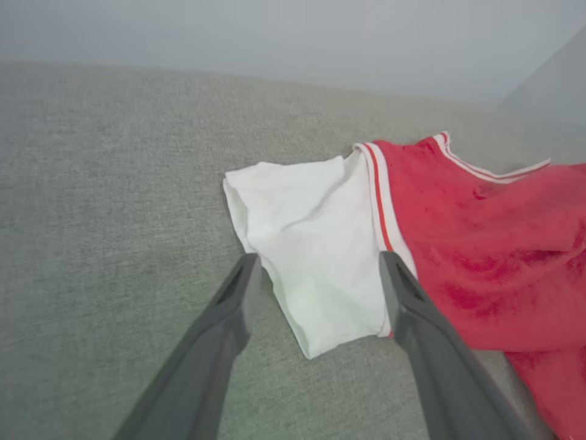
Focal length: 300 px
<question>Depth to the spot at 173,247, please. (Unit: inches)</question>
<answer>6.7</answer>
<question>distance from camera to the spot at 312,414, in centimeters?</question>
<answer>14.9</answer>
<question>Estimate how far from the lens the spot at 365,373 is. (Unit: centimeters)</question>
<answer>16.4</answer>
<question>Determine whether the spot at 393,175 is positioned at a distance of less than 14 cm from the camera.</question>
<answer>no</answer>
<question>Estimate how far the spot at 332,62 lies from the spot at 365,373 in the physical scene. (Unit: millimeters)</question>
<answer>397</answer>
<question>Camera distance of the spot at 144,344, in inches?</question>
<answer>5.7</answer>
